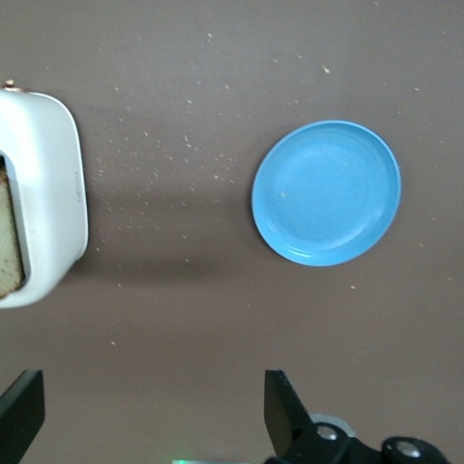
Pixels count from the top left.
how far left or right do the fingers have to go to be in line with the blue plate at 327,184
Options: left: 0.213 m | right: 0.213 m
right: 0.213 m

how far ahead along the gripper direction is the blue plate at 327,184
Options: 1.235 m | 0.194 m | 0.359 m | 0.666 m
0.359 m

